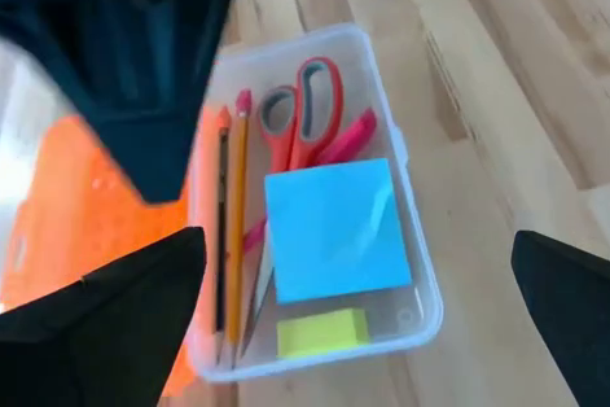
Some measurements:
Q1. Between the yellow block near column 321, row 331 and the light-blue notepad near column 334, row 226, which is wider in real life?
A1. the light-blue notepad

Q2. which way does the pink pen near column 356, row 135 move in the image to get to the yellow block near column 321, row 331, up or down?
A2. down

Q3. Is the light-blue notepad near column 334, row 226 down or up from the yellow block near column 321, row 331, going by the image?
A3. up

